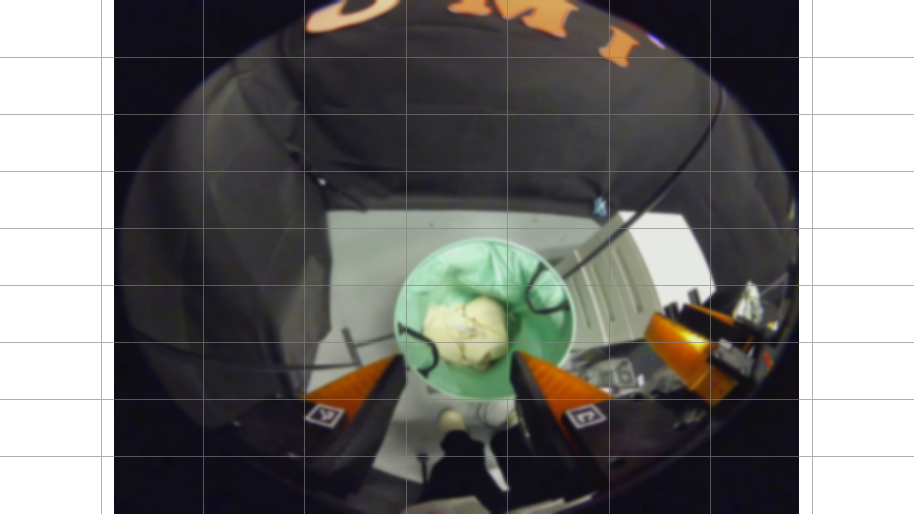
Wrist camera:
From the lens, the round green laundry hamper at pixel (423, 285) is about 21 in away.
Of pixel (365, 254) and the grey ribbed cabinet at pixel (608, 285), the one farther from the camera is pixel (365, 254).
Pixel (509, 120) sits 25 in from the camera.
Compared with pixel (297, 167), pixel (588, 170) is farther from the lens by 7 in.
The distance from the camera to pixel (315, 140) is 25 in.
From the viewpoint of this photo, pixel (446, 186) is 40 in away.
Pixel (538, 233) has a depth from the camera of 47 in.
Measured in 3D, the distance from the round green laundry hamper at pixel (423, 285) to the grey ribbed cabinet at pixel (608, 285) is 22 in.
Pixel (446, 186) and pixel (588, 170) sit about 27 in from each other.
